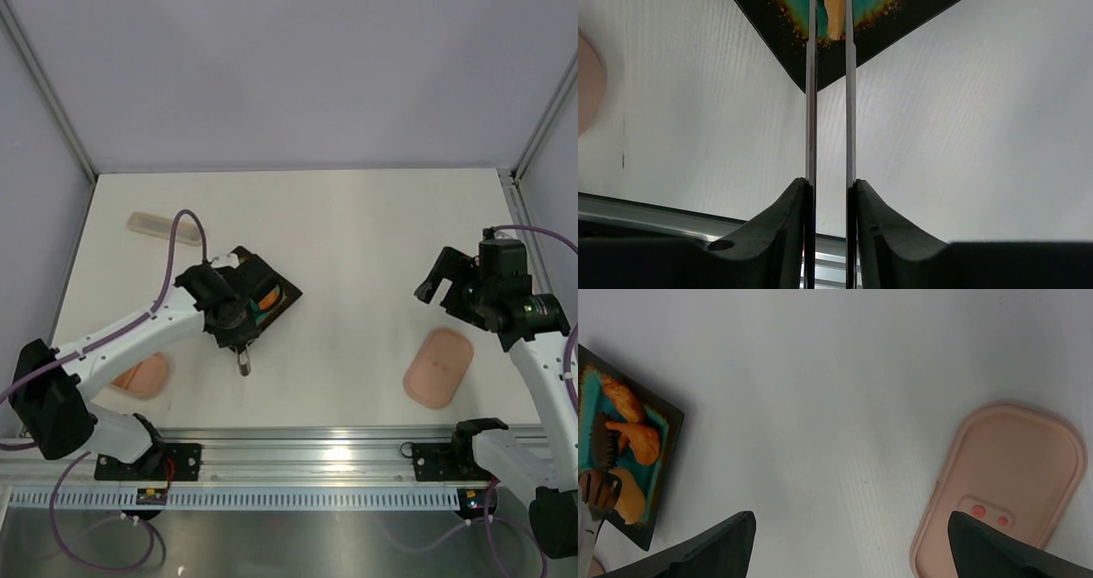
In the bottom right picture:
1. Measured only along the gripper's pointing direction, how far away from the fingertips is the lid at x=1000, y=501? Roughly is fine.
roughly 4in
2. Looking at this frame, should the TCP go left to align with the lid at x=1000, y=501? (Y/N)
N
